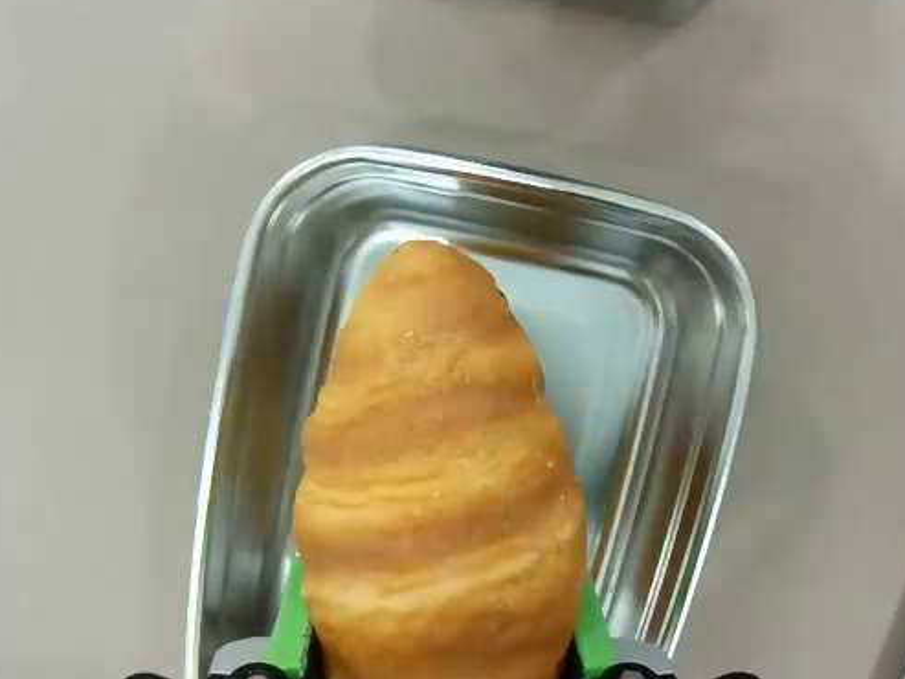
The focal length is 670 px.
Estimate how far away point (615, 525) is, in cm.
20.6
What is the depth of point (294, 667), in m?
0.101
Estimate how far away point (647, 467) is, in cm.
20.2
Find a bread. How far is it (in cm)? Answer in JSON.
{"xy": [441, 505], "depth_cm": 10.5}
